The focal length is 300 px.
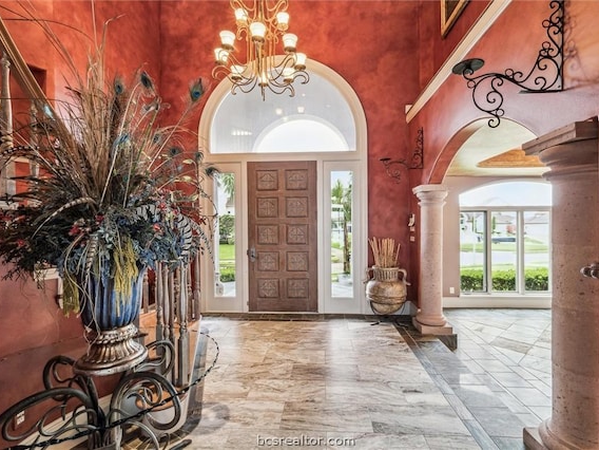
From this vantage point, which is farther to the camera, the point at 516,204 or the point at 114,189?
the point at 516,204

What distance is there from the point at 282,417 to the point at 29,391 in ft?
5.14

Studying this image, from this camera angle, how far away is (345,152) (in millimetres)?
4782

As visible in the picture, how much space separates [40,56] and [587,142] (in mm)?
4817

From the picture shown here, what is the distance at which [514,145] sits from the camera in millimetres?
3628

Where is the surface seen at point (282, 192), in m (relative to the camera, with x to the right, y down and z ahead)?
(-0.27, -0.51, 4.85)

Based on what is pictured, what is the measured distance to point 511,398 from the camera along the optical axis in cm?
258

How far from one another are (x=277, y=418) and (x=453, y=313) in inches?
165

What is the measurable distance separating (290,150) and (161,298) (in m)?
3.38

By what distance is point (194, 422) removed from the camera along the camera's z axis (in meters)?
2.25

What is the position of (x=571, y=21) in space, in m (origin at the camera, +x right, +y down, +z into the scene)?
(1.44, -1.08, 1.58)

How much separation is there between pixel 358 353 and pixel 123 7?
5549 millimetres

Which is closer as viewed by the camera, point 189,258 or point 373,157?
point 189,258

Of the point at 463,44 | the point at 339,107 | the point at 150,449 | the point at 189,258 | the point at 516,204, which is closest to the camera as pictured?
the point at 189,258

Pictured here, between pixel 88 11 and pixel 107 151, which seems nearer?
pixel 107 151

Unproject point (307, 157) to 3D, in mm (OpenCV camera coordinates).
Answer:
(133, -1065, 4815)

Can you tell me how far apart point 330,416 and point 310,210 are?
305 centimetres

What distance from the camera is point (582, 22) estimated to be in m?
1.50

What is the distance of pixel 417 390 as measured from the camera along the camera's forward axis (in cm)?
259

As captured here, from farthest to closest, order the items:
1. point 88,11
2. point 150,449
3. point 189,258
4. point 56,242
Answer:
point 88,11
point 150,449
point 189,258
point 56,242

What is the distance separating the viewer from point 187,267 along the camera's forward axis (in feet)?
6.28

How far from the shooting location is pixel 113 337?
122cm

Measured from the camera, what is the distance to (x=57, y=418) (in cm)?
192
